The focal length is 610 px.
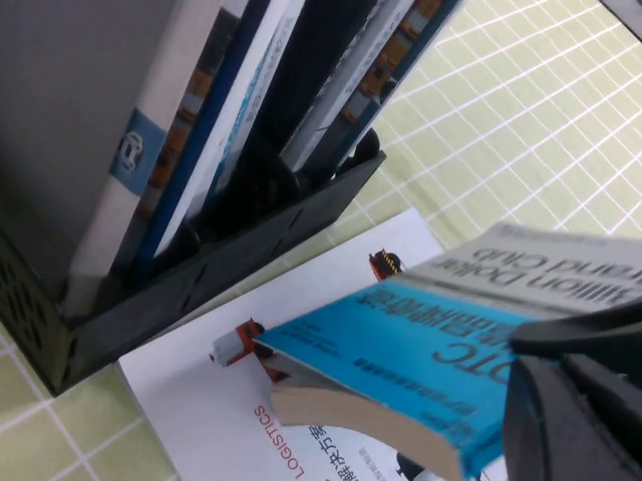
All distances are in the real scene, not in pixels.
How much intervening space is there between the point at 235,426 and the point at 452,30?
0.58 meters

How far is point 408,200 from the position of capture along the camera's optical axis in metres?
0.59

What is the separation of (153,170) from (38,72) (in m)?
0.07

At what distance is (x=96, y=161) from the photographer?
0.948ft

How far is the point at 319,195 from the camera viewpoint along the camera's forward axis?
0.42m

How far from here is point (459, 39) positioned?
76.9 centimetres

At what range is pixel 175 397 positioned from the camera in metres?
0.40

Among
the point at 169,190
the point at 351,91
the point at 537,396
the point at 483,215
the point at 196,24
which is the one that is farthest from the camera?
the point at 483,215

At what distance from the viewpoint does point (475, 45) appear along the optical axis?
77.7 cm

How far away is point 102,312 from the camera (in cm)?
30.3

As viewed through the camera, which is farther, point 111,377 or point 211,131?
point 111,377

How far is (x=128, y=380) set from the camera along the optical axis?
0.40 metres

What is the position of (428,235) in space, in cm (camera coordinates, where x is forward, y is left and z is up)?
(56.8, -9.8, 1.0)

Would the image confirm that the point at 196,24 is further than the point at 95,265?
No

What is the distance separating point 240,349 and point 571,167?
47.9 cm

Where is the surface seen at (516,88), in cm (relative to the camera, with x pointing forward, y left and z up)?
(76.1, -23.9, 19.6)

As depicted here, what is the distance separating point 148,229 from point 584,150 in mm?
595
